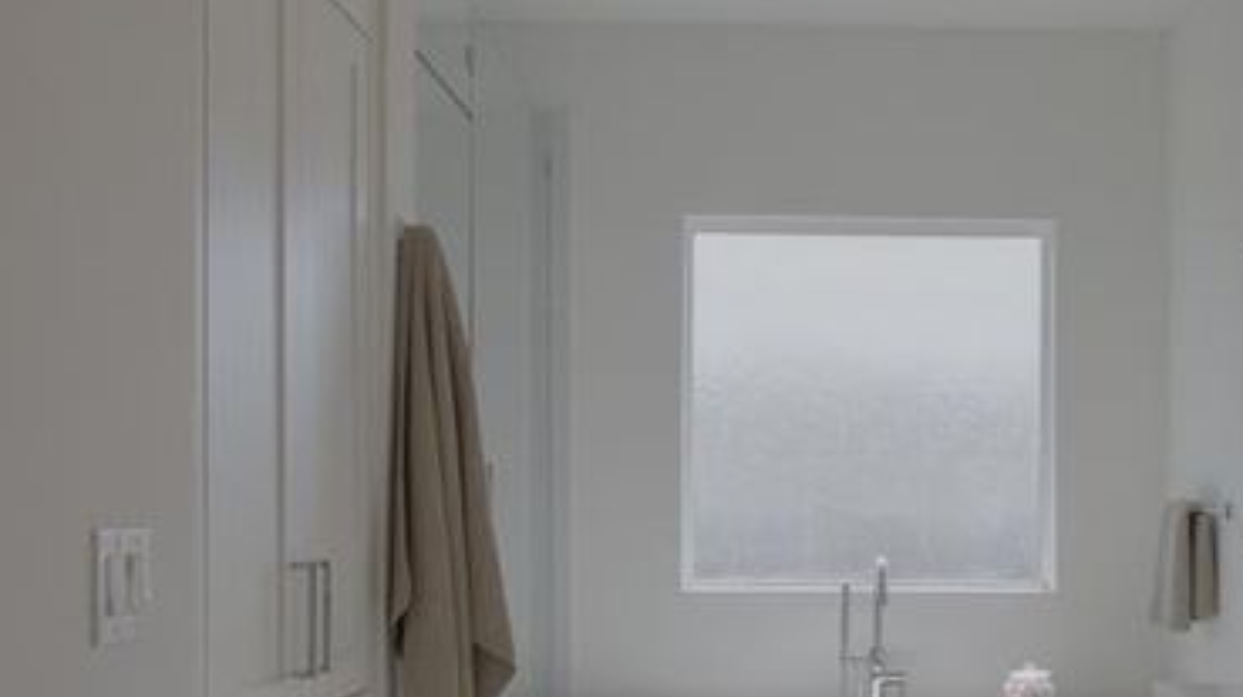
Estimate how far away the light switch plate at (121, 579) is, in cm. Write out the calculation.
Edge pixels: (118, 526), (118, 644)
Actual size ~ 12.2 cm
Apparent size = 644 - 526 = 118 px
Focal length ~ 1700 px
Depth = focal length * actual size / apparent size = 1700 * 12.2 / 118 = 175.8 cm
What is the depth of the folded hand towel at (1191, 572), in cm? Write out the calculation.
Edge pixels: (1188, 499), (1186, 630)
Actual size ~ 35.0 cm
Apparent size = sqrt((1188 - 1186)**2 + (630 - 499)**2) = 131 px
Depth = focal length * actual size / apparent size = 1700 * 35.0 / 131 = 454.2 cm
